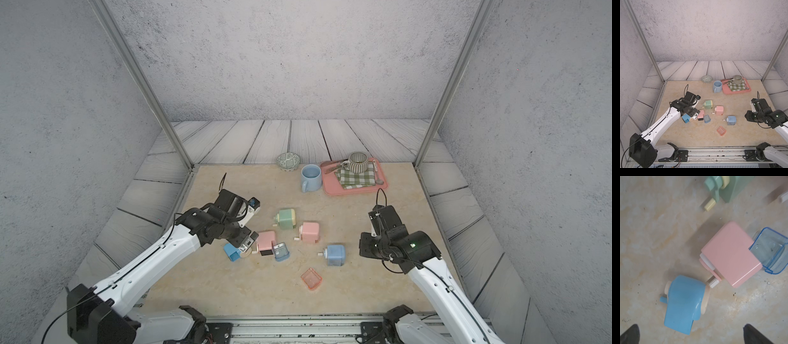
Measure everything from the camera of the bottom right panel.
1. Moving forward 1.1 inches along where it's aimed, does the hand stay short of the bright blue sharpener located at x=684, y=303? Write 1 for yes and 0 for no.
1
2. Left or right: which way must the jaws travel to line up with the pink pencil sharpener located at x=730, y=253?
Hmm, right.
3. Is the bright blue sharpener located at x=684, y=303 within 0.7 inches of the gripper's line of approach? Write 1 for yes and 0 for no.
0
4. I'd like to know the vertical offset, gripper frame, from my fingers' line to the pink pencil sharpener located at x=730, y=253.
I'd say 1.4 inches up.
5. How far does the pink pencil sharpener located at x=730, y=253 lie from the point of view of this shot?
5.8 inches or so.
